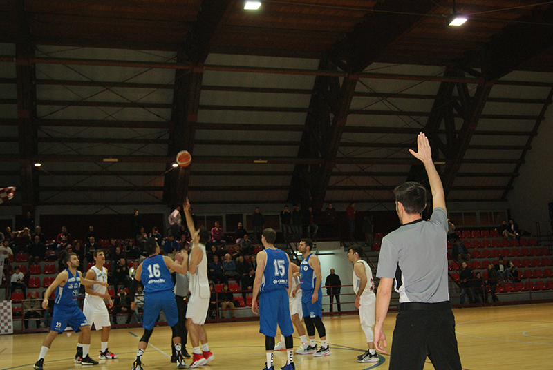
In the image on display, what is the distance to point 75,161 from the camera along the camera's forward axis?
824 inches

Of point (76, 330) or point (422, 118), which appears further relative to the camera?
point (422, 118)

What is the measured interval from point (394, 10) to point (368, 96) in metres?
6.44

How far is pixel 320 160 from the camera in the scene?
23281 millimetres

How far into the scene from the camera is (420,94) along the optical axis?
24.0m

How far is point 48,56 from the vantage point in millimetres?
19031

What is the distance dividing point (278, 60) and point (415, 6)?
6.71m

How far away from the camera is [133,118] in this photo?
72.1 feet

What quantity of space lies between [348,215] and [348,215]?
0.03 meters

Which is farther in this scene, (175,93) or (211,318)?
(175,93)

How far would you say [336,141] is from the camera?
2238cm

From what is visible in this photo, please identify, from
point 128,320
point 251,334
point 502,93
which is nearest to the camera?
point 251,334

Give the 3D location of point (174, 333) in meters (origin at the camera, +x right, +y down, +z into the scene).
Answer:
(-1.60, 2.32, 8.22)

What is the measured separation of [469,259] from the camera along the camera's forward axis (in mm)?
22703

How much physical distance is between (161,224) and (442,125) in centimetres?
1446

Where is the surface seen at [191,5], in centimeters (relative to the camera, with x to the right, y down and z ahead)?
(-277, -588, 1720)

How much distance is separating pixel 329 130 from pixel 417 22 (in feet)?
22.8

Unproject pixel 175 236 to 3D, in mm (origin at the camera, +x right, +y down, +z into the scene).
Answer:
(-4340, 2207, 22500)

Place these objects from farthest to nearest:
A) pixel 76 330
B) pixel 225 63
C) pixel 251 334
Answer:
pixel 225 63, pixel 251 334, pixel 76 330

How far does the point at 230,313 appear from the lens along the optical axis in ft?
60.2

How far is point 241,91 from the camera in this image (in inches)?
862

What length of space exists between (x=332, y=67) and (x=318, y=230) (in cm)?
900

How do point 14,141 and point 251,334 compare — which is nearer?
point 251,334
